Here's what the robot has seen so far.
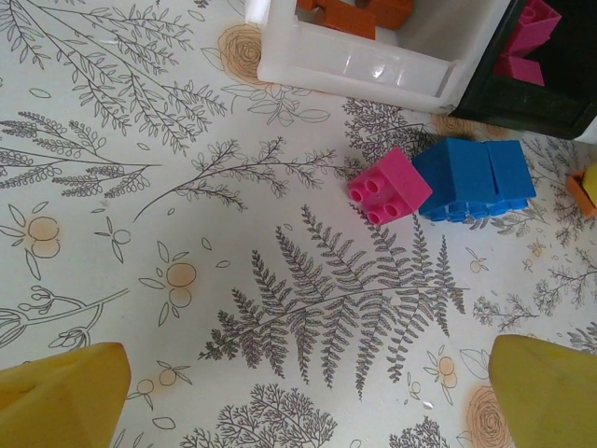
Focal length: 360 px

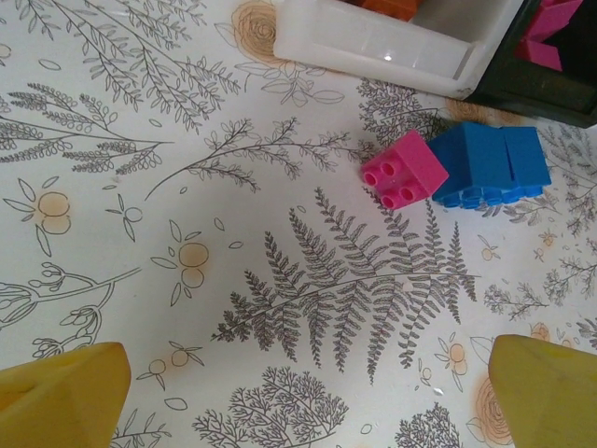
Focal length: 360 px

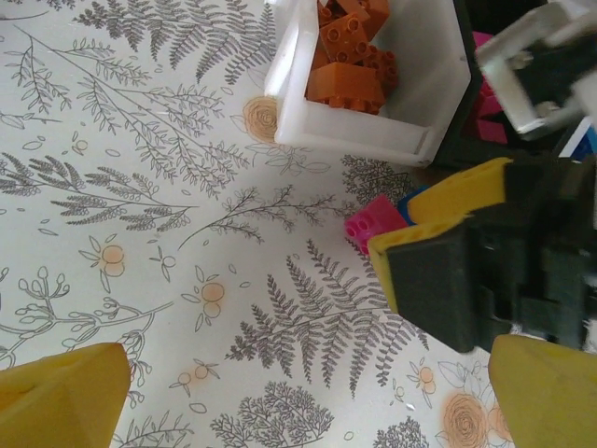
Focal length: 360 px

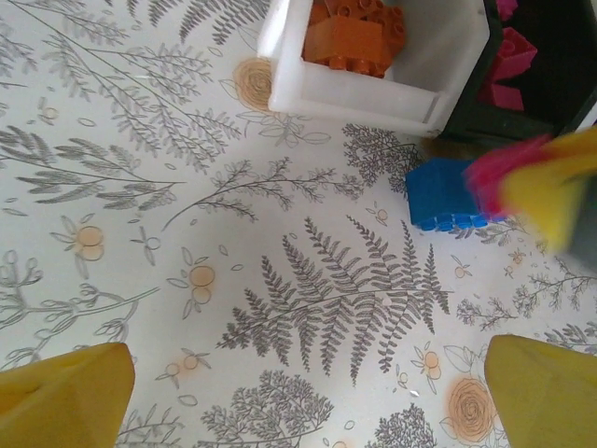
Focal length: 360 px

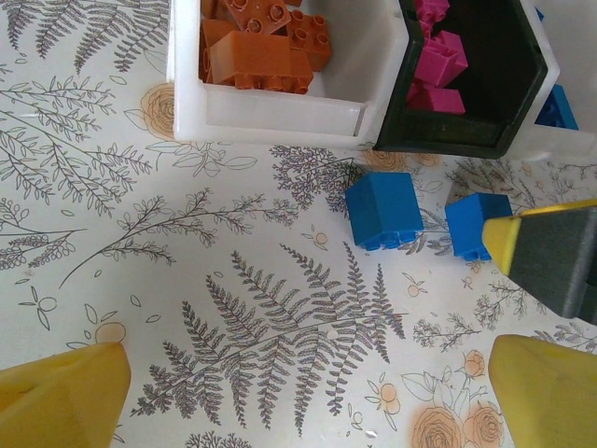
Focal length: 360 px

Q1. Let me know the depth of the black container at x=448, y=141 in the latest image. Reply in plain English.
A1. I'd estimate 25.2 centimetres.

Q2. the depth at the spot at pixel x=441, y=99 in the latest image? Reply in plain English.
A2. Its depth is about 26.5 centimetres.

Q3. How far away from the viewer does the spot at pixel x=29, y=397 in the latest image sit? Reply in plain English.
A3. 6.7 centimetres, roughly.

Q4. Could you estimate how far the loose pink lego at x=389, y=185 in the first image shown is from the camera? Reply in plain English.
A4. About 18.5 centimetres from the camera.

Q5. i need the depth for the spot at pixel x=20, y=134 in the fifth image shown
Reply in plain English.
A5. It's about 18.1 centimetres away.

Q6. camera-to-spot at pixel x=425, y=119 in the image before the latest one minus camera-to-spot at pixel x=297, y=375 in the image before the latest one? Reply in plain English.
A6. The spot at pixel x=425, y=119 in the image before the latest one is 3.5 centimetres farther back.

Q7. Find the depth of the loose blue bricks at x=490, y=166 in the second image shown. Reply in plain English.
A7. It's roughly 20.3 centimetres from the lens.

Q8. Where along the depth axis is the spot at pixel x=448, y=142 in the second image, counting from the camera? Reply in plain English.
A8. I'd say 21.2 centimetres.

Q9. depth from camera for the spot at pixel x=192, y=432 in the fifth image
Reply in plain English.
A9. Estimated at 17.0 centimetres.

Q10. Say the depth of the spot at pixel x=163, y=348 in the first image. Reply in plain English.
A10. Roughly 15.4 centimetres.

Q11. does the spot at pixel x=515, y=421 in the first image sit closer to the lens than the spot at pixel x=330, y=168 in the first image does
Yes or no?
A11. Yes.

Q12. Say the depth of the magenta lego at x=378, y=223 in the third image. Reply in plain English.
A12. Approximately 23.2 centimetres.

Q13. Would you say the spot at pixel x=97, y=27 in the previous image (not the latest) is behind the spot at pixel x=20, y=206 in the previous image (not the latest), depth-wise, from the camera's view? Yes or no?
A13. Yes.

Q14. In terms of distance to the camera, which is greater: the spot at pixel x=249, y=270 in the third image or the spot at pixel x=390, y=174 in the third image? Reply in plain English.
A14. The more distant is the spot at pixel x=390, y=174 in the third image.

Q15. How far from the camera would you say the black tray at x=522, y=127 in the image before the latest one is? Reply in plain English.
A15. The black tray at x=522, y=127 in the image before the latest one sits about 26.4 centimetres away.

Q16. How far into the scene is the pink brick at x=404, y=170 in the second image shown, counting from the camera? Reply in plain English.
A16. About 18.2 centimetres.

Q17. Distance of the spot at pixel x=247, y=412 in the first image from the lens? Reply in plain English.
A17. Depth: 16.1 centimetres.

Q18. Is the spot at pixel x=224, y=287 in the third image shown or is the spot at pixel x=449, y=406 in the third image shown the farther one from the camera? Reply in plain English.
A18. The farther one is the spot at pixel x=449, y=406 in the third image shown.

